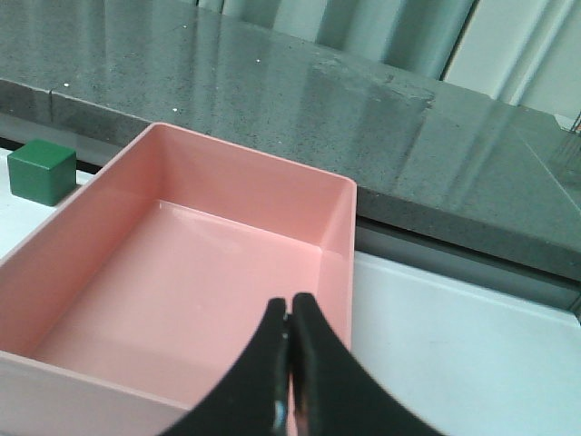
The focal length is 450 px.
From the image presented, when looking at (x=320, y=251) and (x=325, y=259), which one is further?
(x=320, y=251)

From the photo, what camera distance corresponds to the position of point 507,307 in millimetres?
563

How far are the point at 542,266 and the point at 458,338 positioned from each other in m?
0.150

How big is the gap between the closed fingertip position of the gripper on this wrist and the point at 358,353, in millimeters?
349

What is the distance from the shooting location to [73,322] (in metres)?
0.381

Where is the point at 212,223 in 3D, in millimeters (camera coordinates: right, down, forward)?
(-91, 20, 543)

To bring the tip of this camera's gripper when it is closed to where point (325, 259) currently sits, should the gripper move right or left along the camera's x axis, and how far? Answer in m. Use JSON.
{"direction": "right", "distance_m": 0.041}

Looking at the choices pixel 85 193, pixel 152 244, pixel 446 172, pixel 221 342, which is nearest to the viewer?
pixel 85 193

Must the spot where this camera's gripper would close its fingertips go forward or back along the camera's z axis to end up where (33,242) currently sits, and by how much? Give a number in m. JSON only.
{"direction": "forward", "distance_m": 0.201}

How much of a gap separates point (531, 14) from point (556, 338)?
0.762 meters

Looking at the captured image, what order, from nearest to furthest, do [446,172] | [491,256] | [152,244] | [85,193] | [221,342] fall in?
[85,193] < [221,342] < [152,244] < [491,256] < [446,172]

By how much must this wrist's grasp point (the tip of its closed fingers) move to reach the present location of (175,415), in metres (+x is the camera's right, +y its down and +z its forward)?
(-0.064, 0.082, 0.131)

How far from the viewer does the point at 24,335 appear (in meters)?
0.334

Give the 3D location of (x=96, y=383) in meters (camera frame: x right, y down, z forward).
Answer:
(-0.103, 0.095, 0.243)

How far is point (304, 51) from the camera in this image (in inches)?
38.86

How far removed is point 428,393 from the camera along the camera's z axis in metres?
0.423

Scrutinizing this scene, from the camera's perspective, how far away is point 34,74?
541mm

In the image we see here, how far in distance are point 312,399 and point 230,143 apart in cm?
45.1

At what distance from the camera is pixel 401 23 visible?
1048 millimetres

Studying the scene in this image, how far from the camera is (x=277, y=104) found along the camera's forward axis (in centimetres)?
67.4

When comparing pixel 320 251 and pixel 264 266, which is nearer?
pixel 264 266

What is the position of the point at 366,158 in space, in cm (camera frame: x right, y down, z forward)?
(10.5, -6.5, 59.4)

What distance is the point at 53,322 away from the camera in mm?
373

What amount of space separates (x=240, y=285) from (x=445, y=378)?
0.223 m

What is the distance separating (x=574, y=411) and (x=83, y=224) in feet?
1.646

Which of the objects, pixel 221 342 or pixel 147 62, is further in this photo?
pixel 147 62
